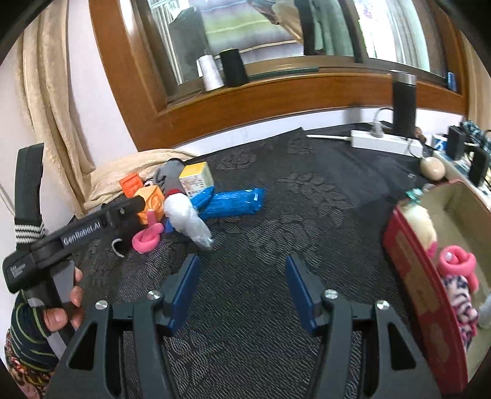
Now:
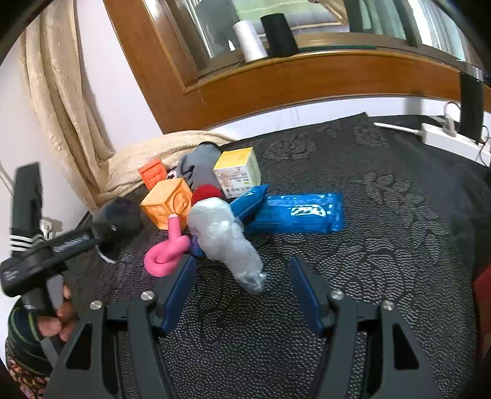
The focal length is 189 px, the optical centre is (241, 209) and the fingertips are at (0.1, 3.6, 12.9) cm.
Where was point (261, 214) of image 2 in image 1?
[210, 204]
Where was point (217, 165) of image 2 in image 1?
[182, 175]
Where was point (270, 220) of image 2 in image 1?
[216, 207]
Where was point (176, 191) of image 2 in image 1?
[153, 194]
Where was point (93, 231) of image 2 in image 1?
[107, 217]
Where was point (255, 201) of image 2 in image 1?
[207, 197]
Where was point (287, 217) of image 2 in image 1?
[226, 205]
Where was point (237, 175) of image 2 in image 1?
[195, 181]
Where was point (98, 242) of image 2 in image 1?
[108, 229]
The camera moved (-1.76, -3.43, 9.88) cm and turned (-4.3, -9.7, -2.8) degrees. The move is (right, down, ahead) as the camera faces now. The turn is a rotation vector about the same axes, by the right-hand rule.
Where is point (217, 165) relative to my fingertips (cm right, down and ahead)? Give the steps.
Match in image 1: (182, 175)
Lens distortion: small
Corrected for the turn = (182, 175) rotated by (4.3, 9.7, 2.8) degrees = (217, 160)
Shift in y = 160 − 165 = -5 px, too small to triangulate
Depth ≈ 23.5 cm
Right of the camera = (x − centre x) × depth ÷ focal length = (217 − 241) × 23.5 ÷ 189 = -3.0 cm
Down from the camera = (y − centre y) × depth ÷ focal length = (165 − 209) × 23.5 ÷ 189 = -5.5 cm
From the fingertips = (right, down, depth) − fingertips = (-3.0, -5.5, 23.5) − (0.1, 3.6, 12.9) = (-3.1, -9.1, 10.6) cm
Between the fingers? no
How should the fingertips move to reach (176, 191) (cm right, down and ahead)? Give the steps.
Match in image 1: (153, 194)
Lens distortion: too large to triangulate
Depth ≈ 24.0 cm
Right of the camera ≈ -8.6 cm
Down from the camera ≈ -2.4 cm
From the fingertips = (right, down, depth) − fingertips = (-8.6, -2.4, 24.0) − (0.1, 3.6, 12.9) = (-8.7, -6.0, 11.1) cm
Between the fingers? no
